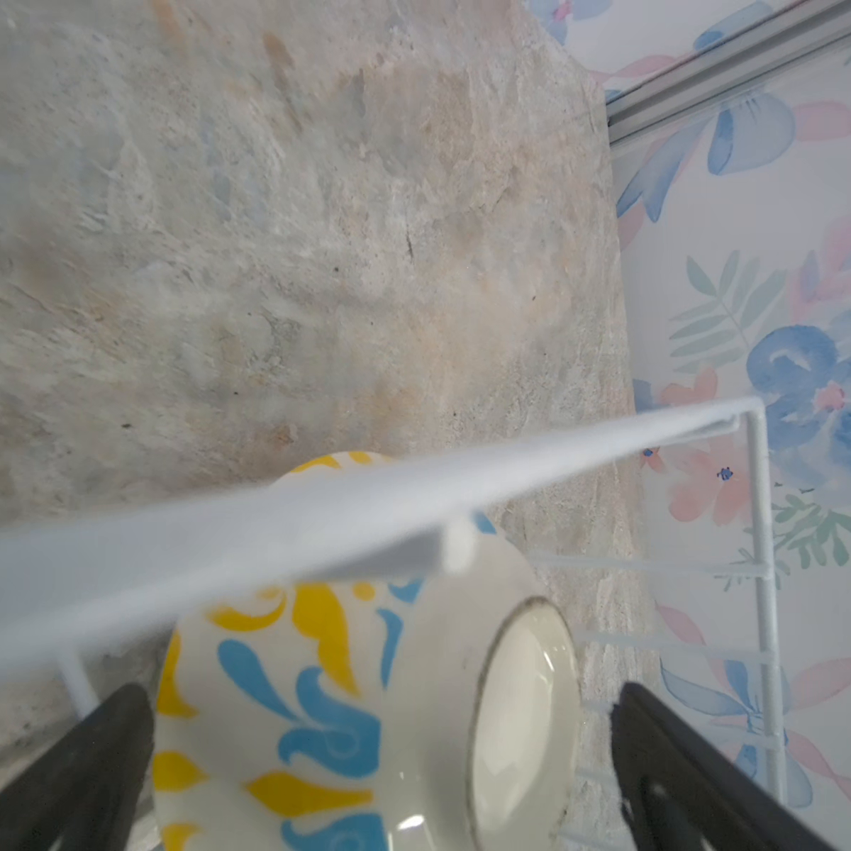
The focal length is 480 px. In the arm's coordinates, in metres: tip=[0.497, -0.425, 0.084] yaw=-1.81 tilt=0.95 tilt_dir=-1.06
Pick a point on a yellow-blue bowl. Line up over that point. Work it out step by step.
Yellow-blue bowl: at (338, 701)
Spot straight below the gripper: (217, 644)
Offset right in the image ≈ -0.012 m (measured in the arm's xy plane; from this camera angle, the point appears right of the landing spot)
Offset up in the image ≈ 0.006 m (measured in the arm's xy plane; from this camera angle, the point appears below the landing spot)
Image right, in the arm's axes = (cos(yaw), sin(yaw)) = (cos(-1.81), sin(-1.81)) = (-0.237, -0.972)
Image up, in the arm's axes = (-sin(yaw), cos(yaw)) = (0.972, -0.237)
Move = offset right × image right + offset up × image up = -0.012 × (-0.237, -0.972) + 0.006 × (0.972, -0.237) = (0.009, 0.010) m
New position = tip + move = (0.497, -0.425) + (0.009, 0.010) = (0.506, -0.415) m
Length of the move = √(0.009² + 0.010²) = 0.013 m
Already lined up (within 0.02 m)? 0.013 < 0.02, so yes
